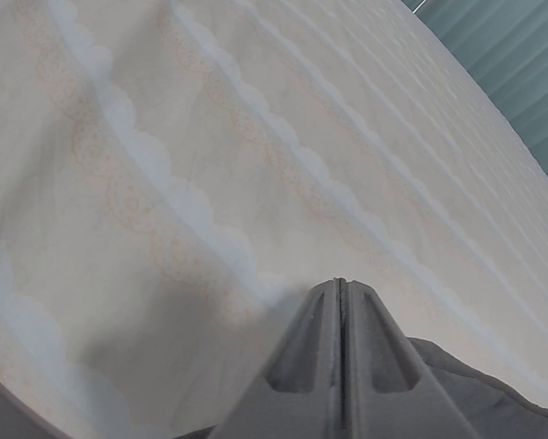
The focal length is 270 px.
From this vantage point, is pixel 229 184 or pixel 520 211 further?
pixel 520 211

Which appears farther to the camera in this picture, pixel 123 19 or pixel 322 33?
pixel 322 33

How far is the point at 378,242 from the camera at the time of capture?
0.546 feet

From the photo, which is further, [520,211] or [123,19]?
[520,211]

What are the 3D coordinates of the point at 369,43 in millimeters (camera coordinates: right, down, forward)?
(125, -242, 304)

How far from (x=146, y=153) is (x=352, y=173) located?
12.9cm

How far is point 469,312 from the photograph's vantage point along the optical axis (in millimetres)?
180

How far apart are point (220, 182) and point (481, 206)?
307mm

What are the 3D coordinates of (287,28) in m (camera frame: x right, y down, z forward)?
(0.005, -0.179, 0.216)

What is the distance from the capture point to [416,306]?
0.160 metres

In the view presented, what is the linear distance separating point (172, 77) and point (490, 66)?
1495 mm

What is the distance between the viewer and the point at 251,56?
177 millimetres

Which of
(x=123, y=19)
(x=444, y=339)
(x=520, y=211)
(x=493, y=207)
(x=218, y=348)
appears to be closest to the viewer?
(x=218, y=348)

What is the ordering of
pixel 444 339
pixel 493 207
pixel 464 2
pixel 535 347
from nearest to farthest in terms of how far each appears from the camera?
pixel 444 339 < pixel 535 347 < pixel 493 207 < pixel 464 2

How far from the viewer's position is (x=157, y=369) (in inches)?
3.71

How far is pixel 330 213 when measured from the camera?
15.7 centimetres

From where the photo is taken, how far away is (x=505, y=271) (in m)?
0.237

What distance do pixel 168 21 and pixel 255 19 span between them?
0.086 meters

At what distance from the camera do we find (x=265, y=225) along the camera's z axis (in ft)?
0.445

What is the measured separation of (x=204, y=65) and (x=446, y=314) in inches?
9.27

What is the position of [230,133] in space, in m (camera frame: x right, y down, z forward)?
(-0.025, -0.046, 0.145)

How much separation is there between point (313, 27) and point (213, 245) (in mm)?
257

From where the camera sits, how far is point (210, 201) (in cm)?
12.7
